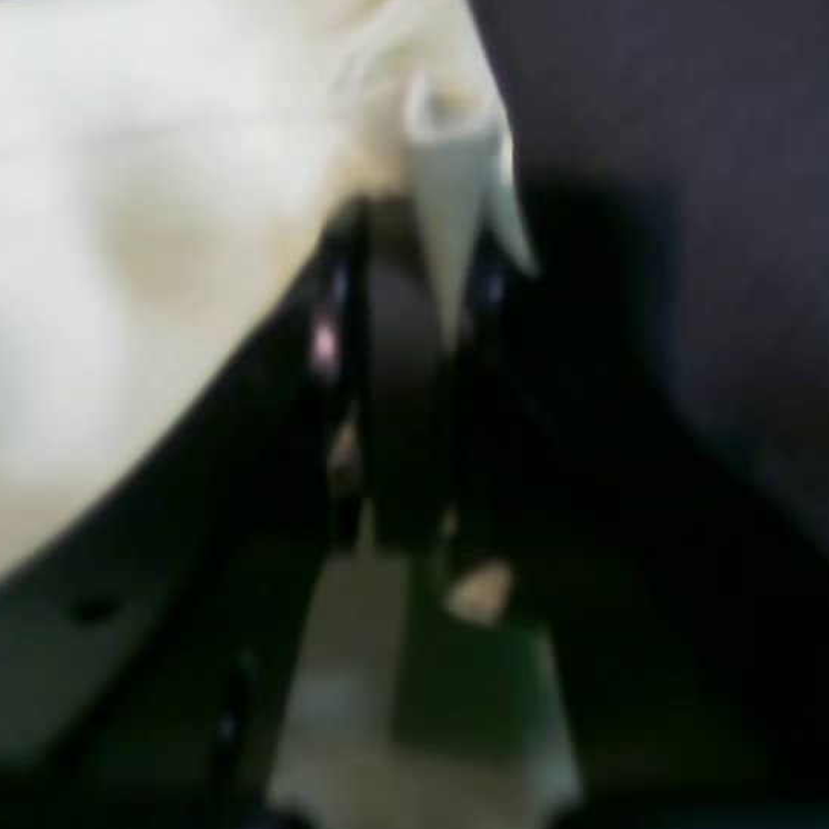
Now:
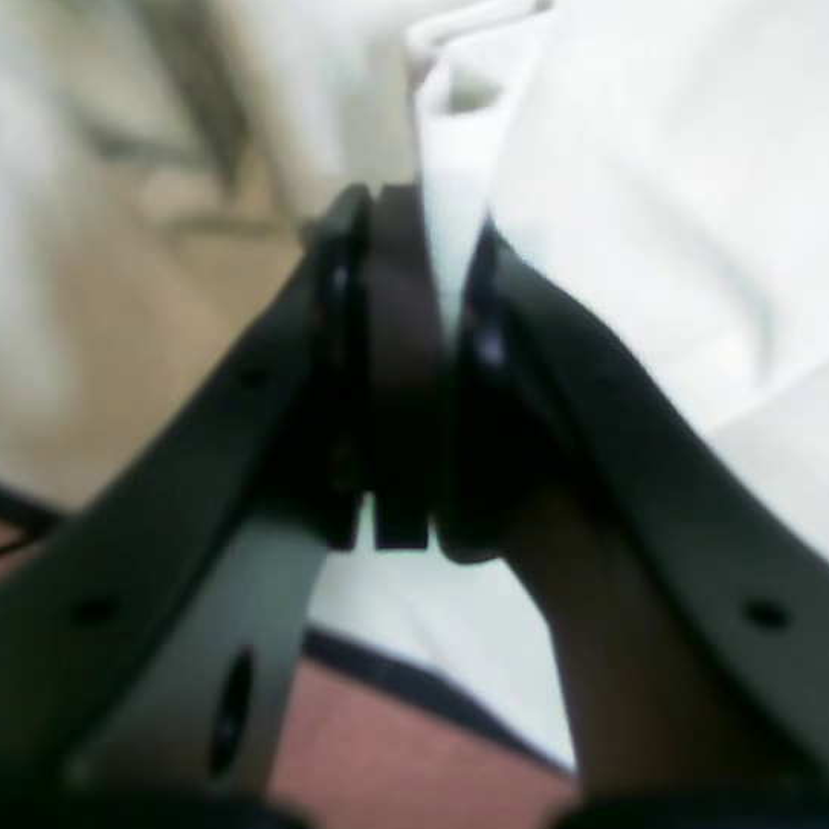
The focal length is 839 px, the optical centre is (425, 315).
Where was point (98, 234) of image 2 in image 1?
out of view
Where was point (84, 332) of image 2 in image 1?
out of view
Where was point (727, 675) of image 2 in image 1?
on the gripper
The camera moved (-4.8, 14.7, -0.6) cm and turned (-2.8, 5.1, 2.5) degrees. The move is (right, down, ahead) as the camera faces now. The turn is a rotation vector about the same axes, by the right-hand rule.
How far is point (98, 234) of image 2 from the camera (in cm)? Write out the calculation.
In image 1: out of view, so can't triangulate
Depth by eye ~ 17.3 cm
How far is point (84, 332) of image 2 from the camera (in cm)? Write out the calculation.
In image 1: out of view, so can't triangulate
Depth by eye ~ 17.8 cm
